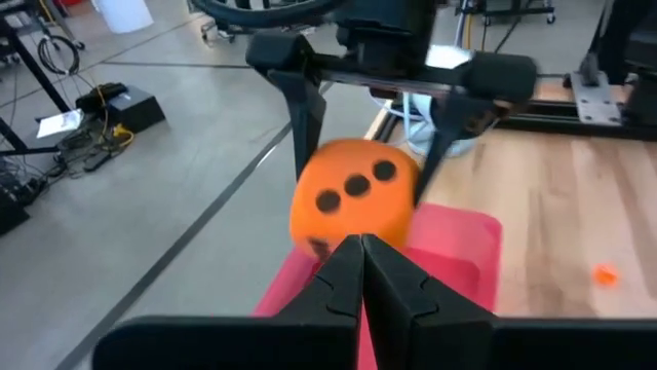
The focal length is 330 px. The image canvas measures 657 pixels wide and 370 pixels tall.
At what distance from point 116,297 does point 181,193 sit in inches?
27.76

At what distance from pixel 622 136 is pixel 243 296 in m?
1.322

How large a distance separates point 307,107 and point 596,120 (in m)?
0.486

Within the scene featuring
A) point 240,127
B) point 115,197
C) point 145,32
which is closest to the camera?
point 115,197

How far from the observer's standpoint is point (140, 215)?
192.3 centimetres

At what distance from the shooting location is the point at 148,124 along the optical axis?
2.783m

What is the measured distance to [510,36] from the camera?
122.96 inches

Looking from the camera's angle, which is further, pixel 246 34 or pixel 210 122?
pixel 246 34

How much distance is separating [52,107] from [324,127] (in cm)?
279.8

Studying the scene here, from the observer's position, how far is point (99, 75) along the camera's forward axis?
13.091ft

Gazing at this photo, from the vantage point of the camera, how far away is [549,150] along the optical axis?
486mm

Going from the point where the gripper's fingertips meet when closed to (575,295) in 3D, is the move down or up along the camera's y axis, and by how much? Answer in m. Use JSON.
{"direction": "down", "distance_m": 0.086}

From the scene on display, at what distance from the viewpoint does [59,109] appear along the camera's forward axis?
2.878 m

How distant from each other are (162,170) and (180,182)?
25.2 cm

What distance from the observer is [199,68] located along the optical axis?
3.668m

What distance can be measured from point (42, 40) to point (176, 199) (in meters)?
1.996

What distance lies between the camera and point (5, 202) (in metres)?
1.911

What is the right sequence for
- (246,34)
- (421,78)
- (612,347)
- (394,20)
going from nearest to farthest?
(612,347)
(394,20)
(421,78)
(246,34)

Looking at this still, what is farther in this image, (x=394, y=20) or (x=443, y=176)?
(x=443, y=176)

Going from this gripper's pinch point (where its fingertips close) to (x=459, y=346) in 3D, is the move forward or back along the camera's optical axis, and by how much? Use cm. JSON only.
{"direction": "back", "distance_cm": 6.6}

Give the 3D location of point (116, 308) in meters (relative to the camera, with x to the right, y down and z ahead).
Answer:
(-0.942, 0.529, 1.444)

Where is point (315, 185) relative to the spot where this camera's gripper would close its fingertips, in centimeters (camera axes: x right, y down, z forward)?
(-2.1, -2.1, 11.4)

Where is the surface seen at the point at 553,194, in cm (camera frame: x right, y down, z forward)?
(28.4, 0.9, 42.2)

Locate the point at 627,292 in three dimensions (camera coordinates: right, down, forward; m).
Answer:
(0.284, 0.100, 0.315)

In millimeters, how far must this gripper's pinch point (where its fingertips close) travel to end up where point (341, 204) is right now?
107

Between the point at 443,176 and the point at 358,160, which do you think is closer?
the point at 358,160

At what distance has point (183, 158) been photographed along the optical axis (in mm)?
2319
